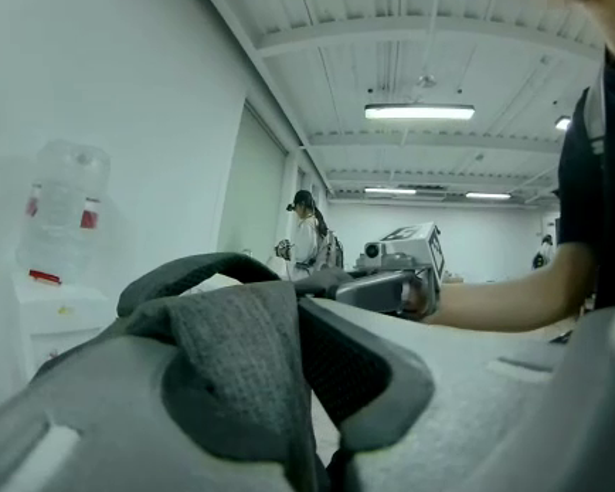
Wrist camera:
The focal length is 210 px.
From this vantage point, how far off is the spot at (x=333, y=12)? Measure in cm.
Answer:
about 104.3 cm
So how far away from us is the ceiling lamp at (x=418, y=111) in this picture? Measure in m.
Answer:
about 1.774 m
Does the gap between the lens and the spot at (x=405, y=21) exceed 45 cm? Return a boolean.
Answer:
true
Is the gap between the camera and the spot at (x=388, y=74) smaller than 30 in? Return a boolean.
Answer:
false
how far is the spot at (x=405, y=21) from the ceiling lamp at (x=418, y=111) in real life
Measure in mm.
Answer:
about 929 mm
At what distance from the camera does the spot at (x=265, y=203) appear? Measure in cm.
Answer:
about 269.4 cm
